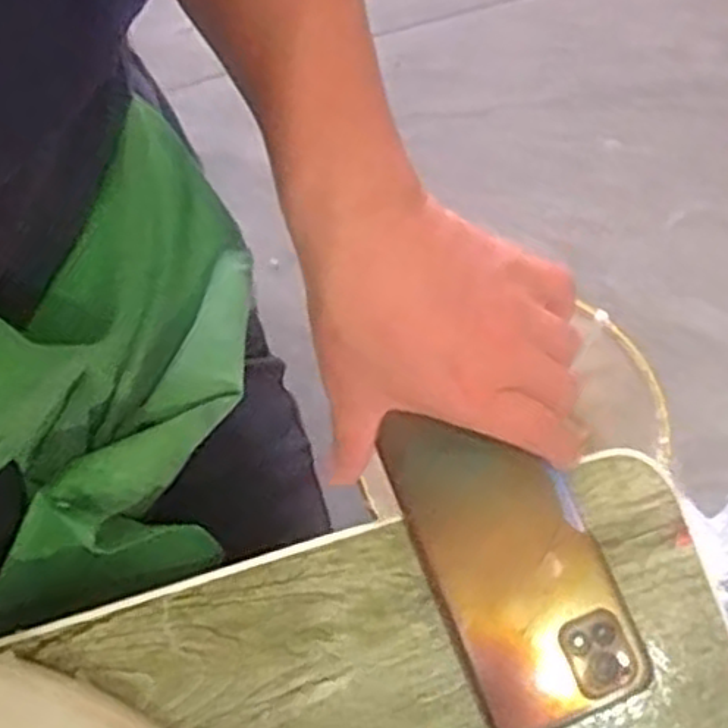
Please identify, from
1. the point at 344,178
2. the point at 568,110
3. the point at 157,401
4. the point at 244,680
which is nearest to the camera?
the point at 344,178

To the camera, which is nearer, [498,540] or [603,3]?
[498,540]

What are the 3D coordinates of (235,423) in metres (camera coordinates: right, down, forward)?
(-0.077, 0.035, 0.547)

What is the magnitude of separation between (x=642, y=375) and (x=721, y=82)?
52.7 centimetres

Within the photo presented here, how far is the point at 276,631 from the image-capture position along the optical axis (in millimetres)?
418

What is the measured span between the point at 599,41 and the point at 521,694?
86.3 centimetres

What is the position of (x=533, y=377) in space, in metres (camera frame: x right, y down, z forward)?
(0.074, 0.006, 0.397)

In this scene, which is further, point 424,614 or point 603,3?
point 603,3

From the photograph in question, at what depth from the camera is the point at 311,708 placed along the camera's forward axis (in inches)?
16.22

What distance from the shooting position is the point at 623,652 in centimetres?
41.0

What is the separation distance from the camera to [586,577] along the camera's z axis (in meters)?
0.42

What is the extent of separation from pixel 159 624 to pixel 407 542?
0.12 metres

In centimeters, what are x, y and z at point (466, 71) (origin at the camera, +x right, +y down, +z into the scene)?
(11.9, -34.2, 104.6)

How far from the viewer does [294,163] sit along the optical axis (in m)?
0.36

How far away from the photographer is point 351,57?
1.172ft

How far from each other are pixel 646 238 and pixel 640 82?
189 millimetres

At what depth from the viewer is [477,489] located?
0.43 meters

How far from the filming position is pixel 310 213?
367 millimetres

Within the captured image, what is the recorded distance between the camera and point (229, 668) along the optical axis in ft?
1.36

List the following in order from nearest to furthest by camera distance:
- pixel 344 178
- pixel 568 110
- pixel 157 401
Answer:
1. pixel 344 178
2. pixel 157 401
3. pixel 568 110

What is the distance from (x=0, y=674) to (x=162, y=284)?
20.2 centimetres

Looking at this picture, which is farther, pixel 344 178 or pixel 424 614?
pixel 424 614

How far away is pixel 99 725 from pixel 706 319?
0.80 meters
